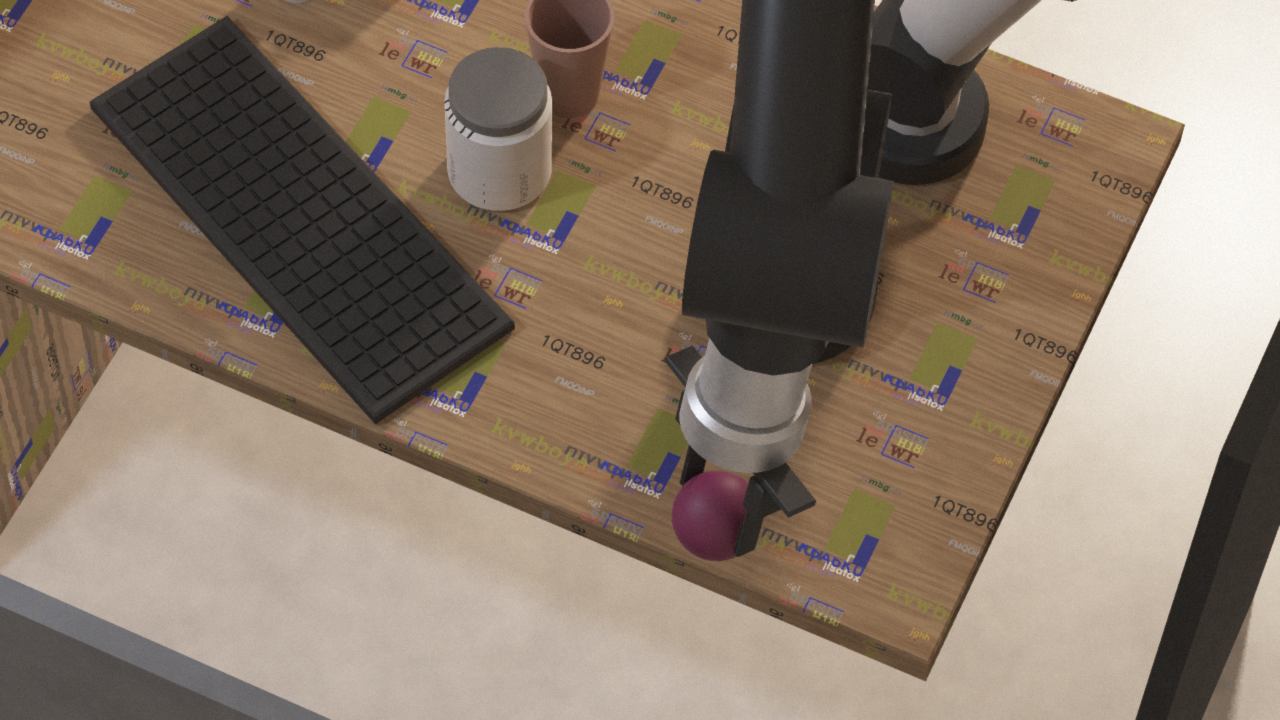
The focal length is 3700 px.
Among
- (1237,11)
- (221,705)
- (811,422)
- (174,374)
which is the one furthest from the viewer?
(1237,11)

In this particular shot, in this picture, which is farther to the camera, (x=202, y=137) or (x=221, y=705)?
(x=202, y=137)

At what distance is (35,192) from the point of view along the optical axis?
279.4 centimetres

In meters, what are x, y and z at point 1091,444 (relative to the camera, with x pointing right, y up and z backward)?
(0.425, -0.079, -3.476)

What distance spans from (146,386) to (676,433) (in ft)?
3.05

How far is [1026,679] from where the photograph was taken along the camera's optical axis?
3.35 m

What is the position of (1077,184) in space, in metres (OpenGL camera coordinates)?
(0.334, 0.134, -2.818)

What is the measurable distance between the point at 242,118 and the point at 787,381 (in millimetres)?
782

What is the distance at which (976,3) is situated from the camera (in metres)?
2.62

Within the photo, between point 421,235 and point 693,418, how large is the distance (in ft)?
1.99

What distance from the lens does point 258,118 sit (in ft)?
9.23

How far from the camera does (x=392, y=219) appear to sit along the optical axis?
108.98 inches

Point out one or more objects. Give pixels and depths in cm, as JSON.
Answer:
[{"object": "cup", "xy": [570, 50], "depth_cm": 274.9}, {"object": "ball", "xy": [710, 514], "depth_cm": 228.2}]

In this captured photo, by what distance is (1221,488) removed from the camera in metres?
2.23

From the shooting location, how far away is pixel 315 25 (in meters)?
2.88

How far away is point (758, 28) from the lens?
81.52 inches

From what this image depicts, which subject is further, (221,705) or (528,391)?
(528,391)

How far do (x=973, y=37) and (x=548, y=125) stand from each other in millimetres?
323
